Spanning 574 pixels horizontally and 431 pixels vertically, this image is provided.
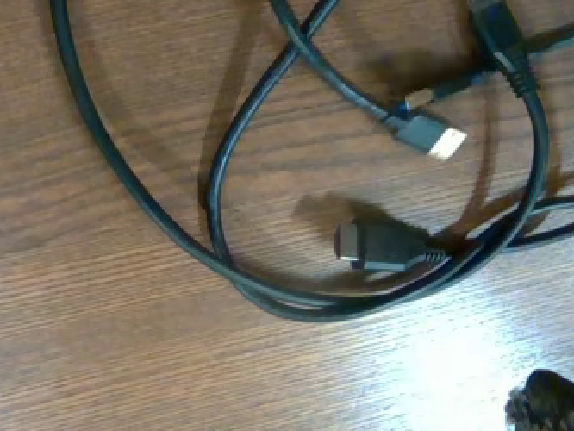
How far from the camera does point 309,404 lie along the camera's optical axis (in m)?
0.249

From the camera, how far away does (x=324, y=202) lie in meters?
0.231

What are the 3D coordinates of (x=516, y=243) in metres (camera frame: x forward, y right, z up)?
(0.255, 0.102, -0.013)

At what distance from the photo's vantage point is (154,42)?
0.203m

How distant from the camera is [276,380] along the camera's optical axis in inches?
9.56

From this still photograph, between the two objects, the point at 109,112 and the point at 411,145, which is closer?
the point at 109,112

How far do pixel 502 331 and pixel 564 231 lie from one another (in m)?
0.054

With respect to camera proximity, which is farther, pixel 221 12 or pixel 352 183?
pixel 352 183

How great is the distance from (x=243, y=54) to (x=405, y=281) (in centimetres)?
11.9

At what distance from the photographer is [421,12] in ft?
0.738

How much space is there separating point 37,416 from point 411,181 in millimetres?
180

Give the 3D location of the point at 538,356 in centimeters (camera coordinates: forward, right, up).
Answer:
(27.3, 12.0, -6.7)

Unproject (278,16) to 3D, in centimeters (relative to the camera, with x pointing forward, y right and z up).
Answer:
(20.4, -0.3, 7.3)

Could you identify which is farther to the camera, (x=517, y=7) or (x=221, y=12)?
(x=517, y=7)

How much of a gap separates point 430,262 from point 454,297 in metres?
0.022

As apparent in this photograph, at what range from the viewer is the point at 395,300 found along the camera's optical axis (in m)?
0.239

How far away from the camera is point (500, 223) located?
24.8cm

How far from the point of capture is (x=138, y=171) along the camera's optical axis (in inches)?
8.30

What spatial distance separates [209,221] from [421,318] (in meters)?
0.106

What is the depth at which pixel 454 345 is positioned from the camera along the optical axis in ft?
0.855

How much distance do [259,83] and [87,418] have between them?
0.496ft
